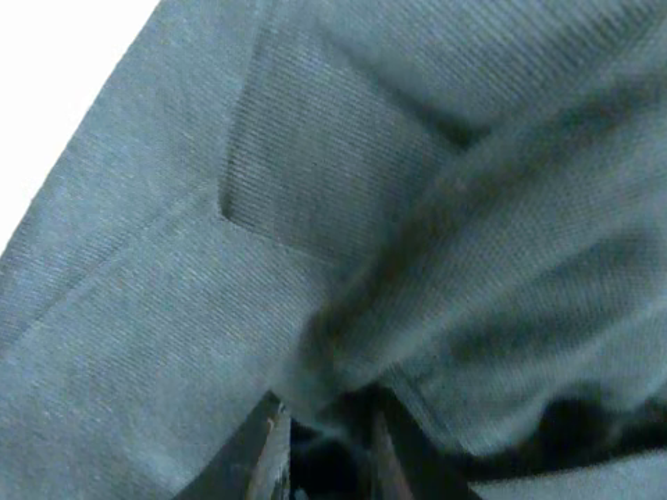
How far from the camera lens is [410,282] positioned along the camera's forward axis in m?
0.09

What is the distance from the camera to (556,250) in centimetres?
8.3

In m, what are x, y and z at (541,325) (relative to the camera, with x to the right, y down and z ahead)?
(0.041, 0.015, 0.089)

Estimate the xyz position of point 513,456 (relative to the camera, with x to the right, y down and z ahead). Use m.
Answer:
(0.039, 0.045, 0.097)

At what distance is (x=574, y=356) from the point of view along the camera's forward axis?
0.09 meters

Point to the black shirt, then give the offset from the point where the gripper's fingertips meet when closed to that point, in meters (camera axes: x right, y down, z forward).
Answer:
(445, 209), offset (0.023, -0.042, -0.006)

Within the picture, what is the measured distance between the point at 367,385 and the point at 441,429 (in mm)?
18

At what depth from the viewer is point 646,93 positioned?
0.08 meters

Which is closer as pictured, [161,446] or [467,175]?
[467,175]

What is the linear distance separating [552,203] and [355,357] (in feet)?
0.16

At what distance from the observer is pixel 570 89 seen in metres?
0.08

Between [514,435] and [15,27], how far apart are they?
0.13 m

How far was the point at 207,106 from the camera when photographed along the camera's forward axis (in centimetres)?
9.5

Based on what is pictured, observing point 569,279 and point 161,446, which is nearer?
point 569,279

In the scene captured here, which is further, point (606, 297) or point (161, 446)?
point (161, 446)

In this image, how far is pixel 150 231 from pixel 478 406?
80 millimetres

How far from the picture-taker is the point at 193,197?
98 mm

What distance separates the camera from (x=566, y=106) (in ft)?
0.26
